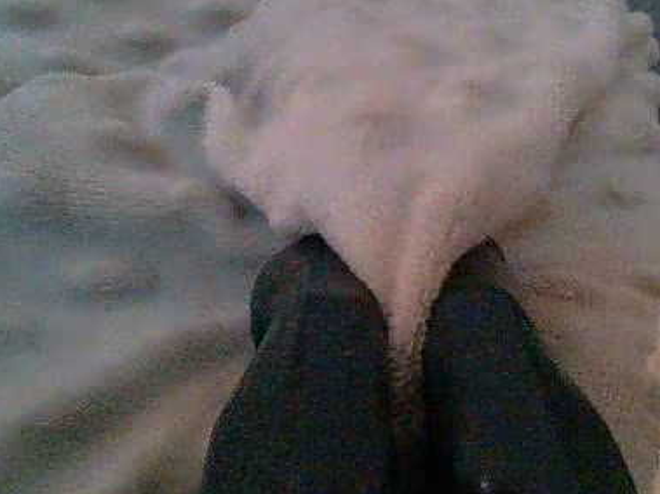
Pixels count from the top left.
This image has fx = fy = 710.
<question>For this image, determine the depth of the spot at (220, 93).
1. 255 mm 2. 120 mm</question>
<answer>2</answer>
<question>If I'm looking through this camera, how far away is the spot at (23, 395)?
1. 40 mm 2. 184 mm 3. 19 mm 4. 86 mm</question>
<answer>4</answer>
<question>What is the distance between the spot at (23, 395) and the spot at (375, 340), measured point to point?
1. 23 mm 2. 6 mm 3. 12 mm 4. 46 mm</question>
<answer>4</answer>
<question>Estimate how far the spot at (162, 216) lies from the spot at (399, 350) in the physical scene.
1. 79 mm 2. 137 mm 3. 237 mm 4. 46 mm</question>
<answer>4</answer>
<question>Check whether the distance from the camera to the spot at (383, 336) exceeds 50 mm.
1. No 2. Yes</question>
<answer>2</answer>
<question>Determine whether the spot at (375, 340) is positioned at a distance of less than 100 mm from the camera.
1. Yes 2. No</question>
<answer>1</answer>
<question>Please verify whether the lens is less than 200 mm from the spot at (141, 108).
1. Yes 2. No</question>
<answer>1</answer>
